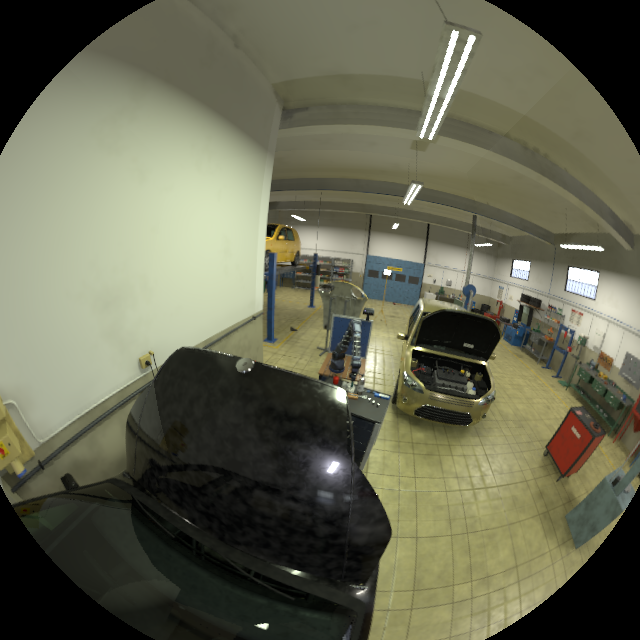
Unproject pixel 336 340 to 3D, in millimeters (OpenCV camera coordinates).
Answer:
(233, 290, 3053)

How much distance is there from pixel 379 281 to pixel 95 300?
11389 mm

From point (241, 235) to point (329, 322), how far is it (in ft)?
9.604

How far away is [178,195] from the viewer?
128.7cm

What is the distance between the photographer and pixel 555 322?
4.240 meters

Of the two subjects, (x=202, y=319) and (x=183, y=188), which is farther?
(x=202, y=319)

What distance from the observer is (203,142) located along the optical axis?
50.57 inches

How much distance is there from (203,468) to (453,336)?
3.322 metres

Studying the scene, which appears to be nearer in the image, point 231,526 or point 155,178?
point 231,526

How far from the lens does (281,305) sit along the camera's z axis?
8.594 meters

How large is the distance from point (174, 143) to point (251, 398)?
1.912 metres

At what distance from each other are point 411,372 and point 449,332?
2.808 ft

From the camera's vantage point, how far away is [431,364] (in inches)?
130.26

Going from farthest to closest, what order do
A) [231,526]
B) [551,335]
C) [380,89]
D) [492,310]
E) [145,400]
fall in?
[492,310] > [551,335] > [380,89] > [145,400] > [231,526]

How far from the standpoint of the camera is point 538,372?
13.629 feet

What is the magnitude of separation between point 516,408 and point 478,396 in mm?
1930

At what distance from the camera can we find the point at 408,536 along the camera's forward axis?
119.7 cm

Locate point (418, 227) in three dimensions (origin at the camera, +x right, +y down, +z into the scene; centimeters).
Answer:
(513.8, -482.5, 981.7)

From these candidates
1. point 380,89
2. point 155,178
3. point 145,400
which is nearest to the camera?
point 145,400

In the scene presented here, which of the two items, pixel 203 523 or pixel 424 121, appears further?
pixel 424 121

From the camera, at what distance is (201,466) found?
2.127 feet

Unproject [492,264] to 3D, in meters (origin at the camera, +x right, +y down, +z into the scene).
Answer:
(9.637, -3.101, 9.164)

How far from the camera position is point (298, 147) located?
3.934 metres
